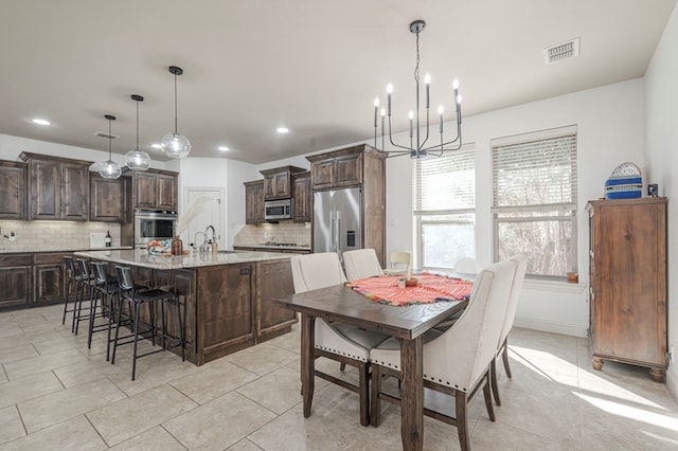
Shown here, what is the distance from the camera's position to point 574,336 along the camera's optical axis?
3604mm

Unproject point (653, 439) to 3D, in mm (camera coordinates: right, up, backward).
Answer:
(1807, -1234, -1845)

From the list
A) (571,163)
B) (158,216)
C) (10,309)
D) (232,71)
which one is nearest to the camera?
(232,71)

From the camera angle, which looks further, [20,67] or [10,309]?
[10,309]

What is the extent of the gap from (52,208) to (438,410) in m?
6.51

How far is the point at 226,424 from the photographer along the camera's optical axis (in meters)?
2.01

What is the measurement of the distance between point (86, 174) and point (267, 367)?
527 centimetres

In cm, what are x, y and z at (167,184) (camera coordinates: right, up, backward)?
(-353, 84, -662)

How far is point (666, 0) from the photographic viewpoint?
2.19 m

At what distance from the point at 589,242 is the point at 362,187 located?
110 inches

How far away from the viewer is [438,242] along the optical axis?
15.7 feet

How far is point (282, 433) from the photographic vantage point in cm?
191

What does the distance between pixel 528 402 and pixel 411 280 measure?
114 cm

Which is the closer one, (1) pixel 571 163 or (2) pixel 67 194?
(1) pixel 571 163

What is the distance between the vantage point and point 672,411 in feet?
6.99

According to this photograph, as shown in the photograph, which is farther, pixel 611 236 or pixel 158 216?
pixel 158 216

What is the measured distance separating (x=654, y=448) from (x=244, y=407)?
2434mm

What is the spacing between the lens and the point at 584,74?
321 cm

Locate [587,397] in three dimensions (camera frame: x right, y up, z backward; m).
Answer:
(1.79, -1.24, -2.31)

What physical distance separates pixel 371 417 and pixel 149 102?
4.09 meters

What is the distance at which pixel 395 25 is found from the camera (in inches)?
96.4

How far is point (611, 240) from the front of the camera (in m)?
2.71

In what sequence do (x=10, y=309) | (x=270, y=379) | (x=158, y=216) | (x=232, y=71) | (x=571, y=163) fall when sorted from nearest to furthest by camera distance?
(x=270, y=379) → (x=232, y=71) → (x=571, y=163) → (x=10, y=309) → (x=158, y=216)
